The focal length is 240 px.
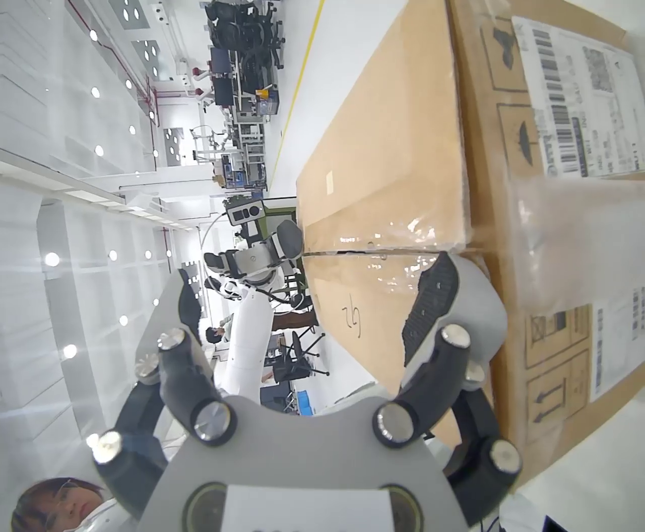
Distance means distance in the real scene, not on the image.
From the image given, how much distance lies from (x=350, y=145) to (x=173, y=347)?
18.8 cm

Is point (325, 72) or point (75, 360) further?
point (75, 360)

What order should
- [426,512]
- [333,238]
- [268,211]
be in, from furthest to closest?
[268,211] → [333,238] → [426,512]

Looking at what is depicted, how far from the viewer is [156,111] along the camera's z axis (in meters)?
5.941

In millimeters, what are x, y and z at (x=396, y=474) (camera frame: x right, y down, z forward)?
(17, 45, 47)

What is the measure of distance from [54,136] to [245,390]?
19.268 feet

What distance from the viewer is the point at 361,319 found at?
0.751ft

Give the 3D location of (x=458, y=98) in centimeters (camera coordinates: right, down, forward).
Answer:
(6.4, -7.0, 10.0)

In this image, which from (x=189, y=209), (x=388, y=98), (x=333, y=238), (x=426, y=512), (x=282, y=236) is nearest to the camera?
(x=426, y=512)

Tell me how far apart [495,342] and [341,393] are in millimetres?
3216

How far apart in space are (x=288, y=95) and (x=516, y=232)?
3.977m

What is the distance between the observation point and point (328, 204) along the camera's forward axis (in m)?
0.265

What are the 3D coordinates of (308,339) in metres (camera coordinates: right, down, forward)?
(-0.082, 1.288, 3.760)

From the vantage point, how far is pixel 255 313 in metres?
0.478

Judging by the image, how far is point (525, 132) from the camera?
3.78 inches

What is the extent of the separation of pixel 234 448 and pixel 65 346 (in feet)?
19.667

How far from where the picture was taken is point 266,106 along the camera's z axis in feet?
13.307

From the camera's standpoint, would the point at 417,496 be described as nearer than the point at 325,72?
Yes

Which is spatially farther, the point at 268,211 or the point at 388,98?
the point at 268,211

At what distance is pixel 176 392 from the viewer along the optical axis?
2.45 inches

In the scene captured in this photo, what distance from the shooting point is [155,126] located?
6.030m

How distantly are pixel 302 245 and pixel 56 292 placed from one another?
5.780m

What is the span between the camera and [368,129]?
6.64 inches
